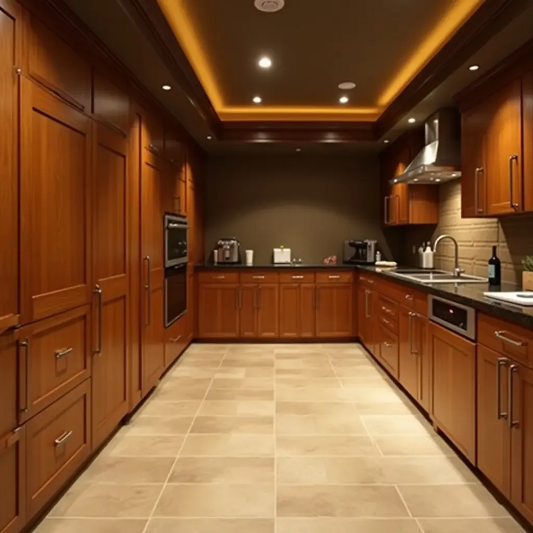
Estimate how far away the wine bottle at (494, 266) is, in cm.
299.6
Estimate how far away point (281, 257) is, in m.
5.824
